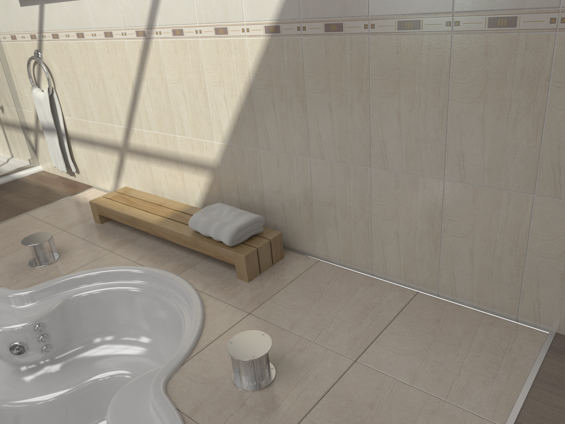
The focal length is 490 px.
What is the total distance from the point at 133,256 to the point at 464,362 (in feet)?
5.44

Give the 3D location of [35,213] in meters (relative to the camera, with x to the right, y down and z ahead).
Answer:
(-1.61, 0.01, 3.19)

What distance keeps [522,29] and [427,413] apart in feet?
3.84

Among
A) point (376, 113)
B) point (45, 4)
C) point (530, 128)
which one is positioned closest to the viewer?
point (530, 128)

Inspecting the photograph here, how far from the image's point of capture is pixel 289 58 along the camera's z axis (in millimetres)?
2016

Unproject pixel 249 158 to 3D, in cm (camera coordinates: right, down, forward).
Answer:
(-16, -26, 239)

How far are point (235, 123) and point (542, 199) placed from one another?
1.38 m

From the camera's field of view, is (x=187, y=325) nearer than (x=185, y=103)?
Yes

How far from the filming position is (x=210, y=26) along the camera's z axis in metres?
2.23

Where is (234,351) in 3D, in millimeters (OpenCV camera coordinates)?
(-155, 453, 1591)

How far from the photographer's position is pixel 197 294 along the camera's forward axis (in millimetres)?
2117

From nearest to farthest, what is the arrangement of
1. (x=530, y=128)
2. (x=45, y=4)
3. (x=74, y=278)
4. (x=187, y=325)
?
(x=530, y=128) < (x=187, y=325) < (x=74, y=278) < (x=45, y=4)

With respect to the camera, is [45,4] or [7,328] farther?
[45,4]

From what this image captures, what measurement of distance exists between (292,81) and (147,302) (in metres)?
1.24

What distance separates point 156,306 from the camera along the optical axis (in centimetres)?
232

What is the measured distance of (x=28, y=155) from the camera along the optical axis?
12.9ft

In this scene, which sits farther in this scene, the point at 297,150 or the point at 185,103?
the point at 185,103

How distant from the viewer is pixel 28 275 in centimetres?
244

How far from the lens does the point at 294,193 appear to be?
7.52 feet

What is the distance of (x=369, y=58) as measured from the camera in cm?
179

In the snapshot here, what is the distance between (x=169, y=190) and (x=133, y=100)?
562 millimetres

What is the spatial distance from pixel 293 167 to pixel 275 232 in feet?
1.08

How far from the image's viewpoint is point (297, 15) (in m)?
1.91
